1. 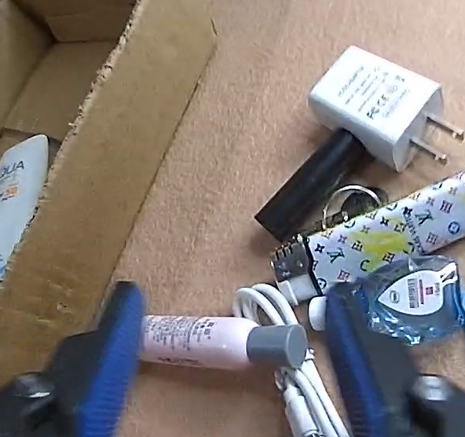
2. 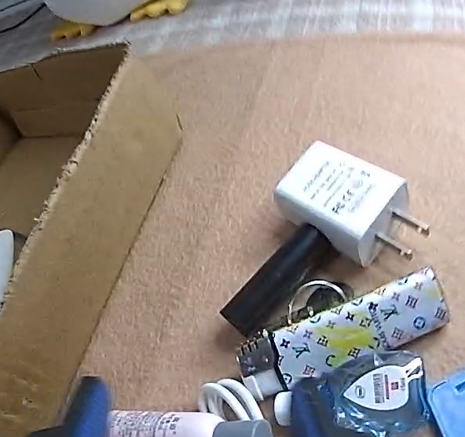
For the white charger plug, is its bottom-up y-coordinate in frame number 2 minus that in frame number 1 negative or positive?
negative

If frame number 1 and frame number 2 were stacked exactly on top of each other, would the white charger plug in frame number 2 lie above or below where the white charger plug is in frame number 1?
below

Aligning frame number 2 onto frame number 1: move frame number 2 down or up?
up

